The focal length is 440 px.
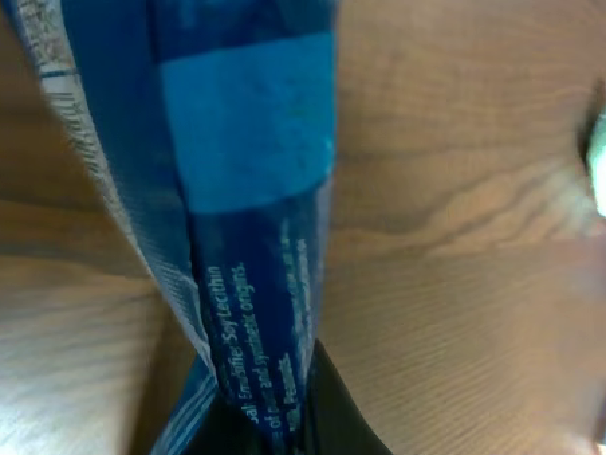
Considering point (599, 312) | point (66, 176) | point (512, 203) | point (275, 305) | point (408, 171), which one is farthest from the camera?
point (599, 312)

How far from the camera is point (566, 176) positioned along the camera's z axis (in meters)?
0.36

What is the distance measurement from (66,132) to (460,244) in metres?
0.22

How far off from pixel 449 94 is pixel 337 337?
0.15m

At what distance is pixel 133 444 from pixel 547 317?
12.84 inches

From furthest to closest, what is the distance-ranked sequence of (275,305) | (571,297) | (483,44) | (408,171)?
(571,297) → (483,44) → (408,171) → (275,305)

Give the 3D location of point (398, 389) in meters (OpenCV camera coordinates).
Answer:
(0.049, 0.084, 0.229)

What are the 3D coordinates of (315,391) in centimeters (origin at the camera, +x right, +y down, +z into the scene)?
(0.2, 2.7, 7.2)

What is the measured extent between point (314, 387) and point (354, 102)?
147 mm

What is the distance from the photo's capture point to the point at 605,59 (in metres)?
0.41

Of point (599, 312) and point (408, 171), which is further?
point (599, 312)

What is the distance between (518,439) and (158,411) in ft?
0.96

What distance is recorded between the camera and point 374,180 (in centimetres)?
20.6

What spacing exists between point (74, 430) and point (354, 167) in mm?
145

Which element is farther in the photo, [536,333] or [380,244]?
[536,333]

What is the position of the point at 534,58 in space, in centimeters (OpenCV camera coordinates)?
(15.9, -11.7, 30.9)

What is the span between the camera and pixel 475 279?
27.3 cm

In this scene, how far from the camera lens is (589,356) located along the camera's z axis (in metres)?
0.42

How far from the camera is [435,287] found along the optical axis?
24.5cm

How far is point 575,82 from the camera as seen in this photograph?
1.188 feet

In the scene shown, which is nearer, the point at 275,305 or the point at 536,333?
the point at 275,305

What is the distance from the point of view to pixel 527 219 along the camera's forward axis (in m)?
0.32

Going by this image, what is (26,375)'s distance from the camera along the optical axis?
11.5 centimetres
